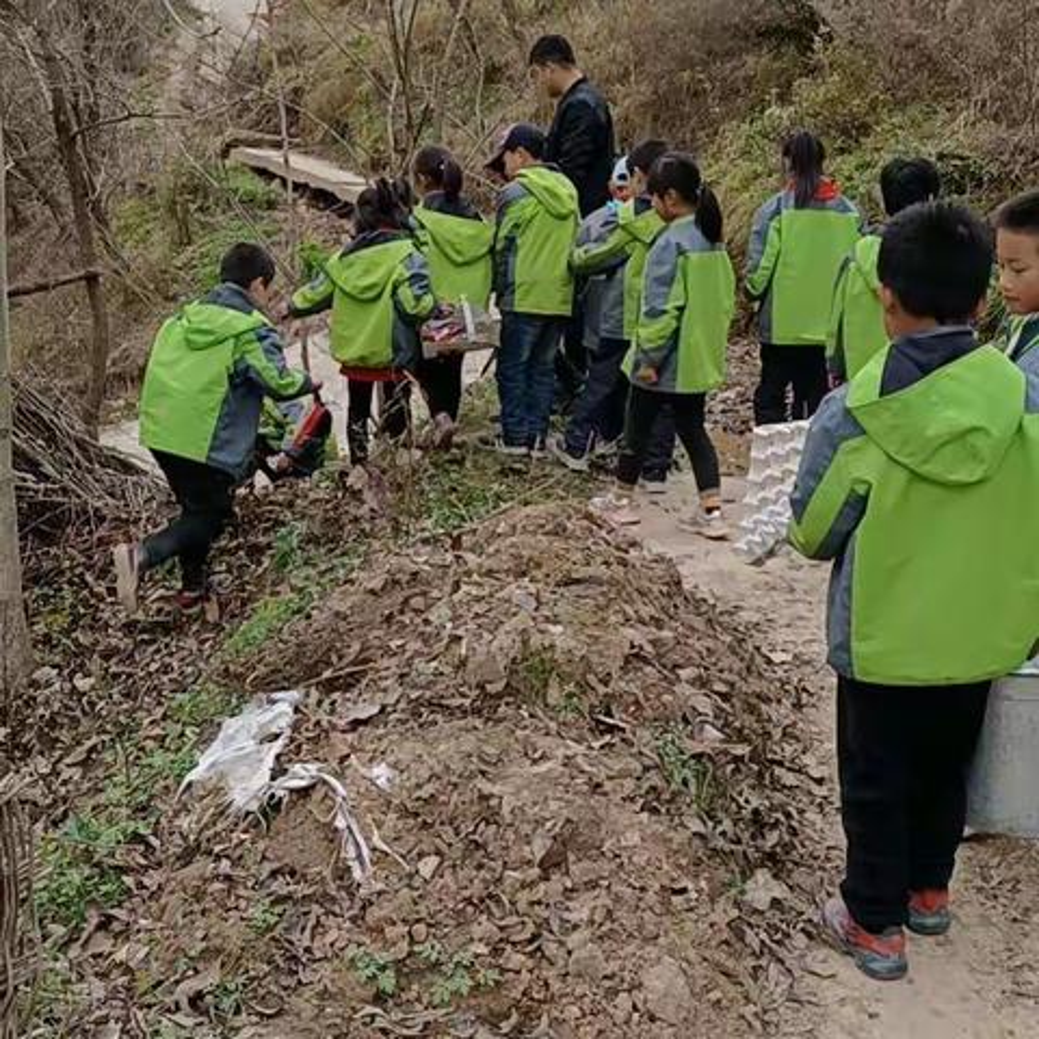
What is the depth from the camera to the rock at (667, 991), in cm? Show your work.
Edges: (667, 956), (667, 1023)
Actual size across the view ≈ 15.6 cm
Size in the image = 1023 − 956 = 67 px
Focal length ≈ 1440 px
Distance from the camera = focal length × actual size / size in the image = 1440 × 15.6 / 67 = 335.3 cm
